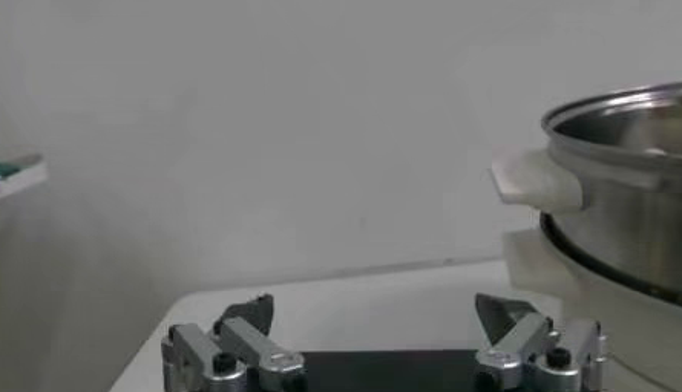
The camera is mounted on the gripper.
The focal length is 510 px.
Q1. What's the distance from my viewpoint to the spot at (390, 114)?
A1. 604 mm

Q2. the spot at (103, 316) further from lens than the spot at (6, 77)
(yes/no)
A2. yes

Q3. Along the viewing direction, how far away is the spot at (314, 279)?
A3. 674 mm

Q4. What's the straight distance from the spot at (314, 279) over to the spot at (419, 261)?
A4. 140 mm

Q5. Which of the spot at (419, 261) or the spot at (3, 169) is the shorter distance from the camera?
A5. the spot at (3, 169)

